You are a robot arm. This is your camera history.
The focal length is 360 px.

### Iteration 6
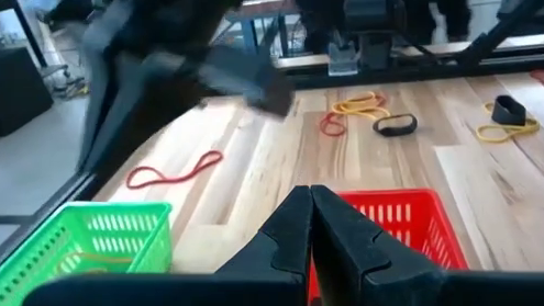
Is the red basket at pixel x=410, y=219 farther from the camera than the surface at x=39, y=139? no
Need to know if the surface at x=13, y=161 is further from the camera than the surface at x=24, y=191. yes
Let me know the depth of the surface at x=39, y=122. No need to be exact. 10 ft

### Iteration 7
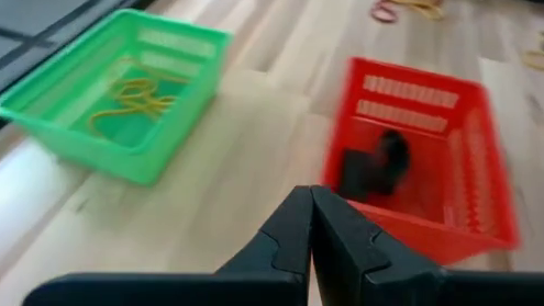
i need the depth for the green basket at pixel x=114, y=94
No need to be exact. 1 ft

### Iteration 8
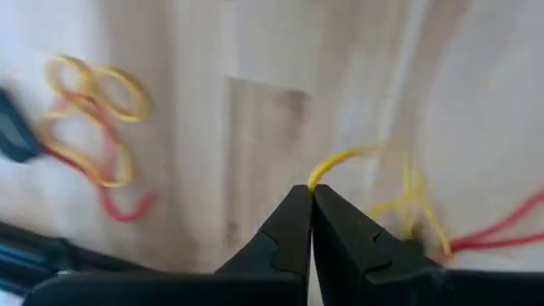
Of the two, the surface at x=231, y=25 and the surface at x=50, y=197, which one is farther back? the surface at x=50, y=197
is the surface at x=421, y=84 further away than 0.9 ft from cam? no

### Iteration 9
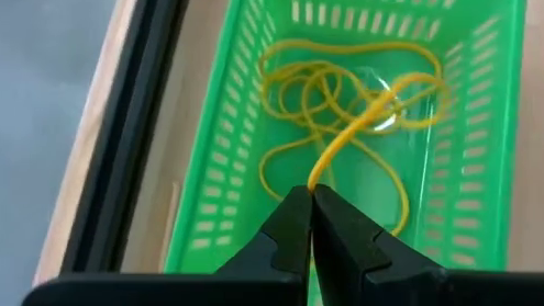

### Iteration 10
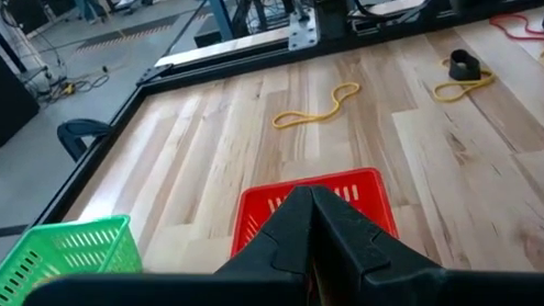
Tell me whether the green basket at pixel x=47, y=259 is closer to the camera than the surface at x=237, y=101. yes
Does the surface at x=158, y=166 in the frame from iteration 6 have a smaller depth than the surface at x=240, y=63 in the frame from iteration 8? no
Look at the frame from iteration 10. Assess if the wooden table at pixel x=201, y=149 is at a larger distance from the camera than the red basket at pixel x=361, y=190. yes
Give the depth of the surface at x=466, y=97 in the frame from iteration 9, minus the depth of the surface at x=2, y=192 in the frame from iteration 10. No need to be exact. -7 ft
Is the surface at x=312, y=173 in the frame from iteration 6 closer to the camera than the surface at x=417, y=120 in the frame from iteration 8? no
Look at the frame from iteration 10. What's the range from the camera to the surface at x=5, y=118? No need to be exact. 10 ft
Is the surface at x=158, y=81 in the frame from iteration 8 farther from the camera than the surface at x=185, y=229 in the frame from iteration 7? no
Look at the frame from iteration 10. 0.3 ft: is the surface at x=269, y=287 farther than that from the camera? no
